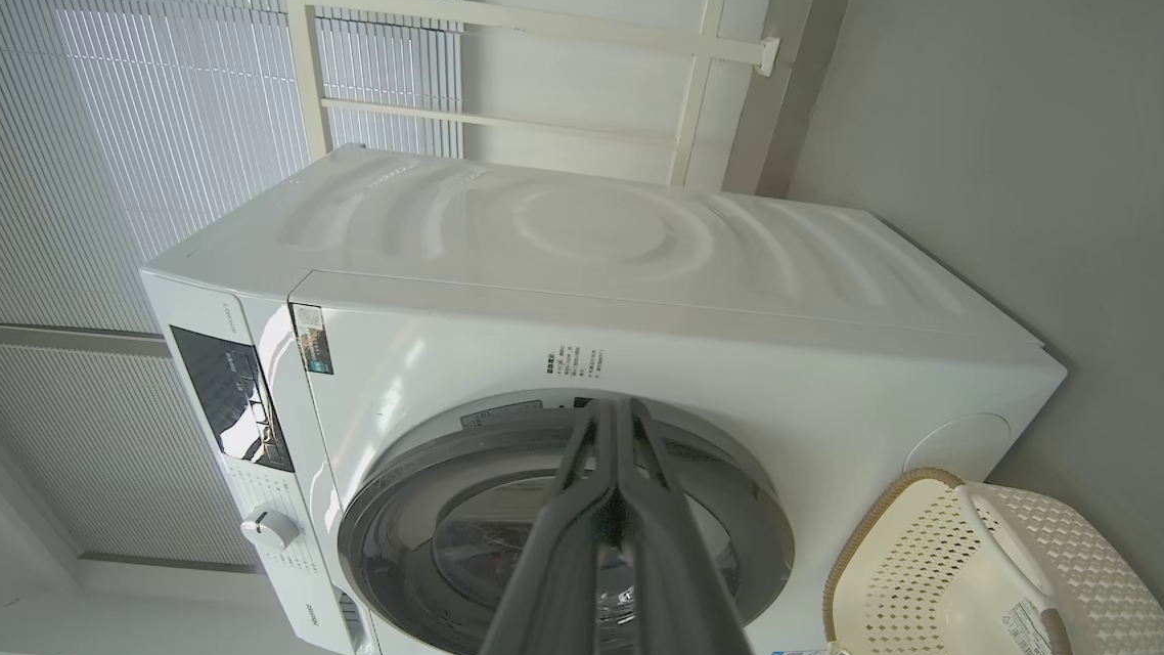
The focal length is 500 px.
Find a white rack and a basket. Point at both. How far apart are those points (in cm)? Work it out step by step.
White rack: at (519, 25), depth ~ 107.4 cm
Basket: at (928, 577), depth ~ 57.4 cm
Offset in the image plane ~ 113.9 cm
Depth offset = 107.4 - 57.4 = 50.0 cm
Straight-line distance = sqrt(offset in the image plane**2 + depth offset**2) = sqrt(113.9**2 + 50.0**2) = 124.4 cm
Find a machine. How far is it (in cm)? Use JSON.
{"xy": [611, 239], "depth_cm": 54.7}
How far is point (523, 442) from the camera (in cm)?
40.5
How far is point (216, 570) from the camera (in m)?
2.225
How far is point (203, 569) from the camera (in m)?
2.220
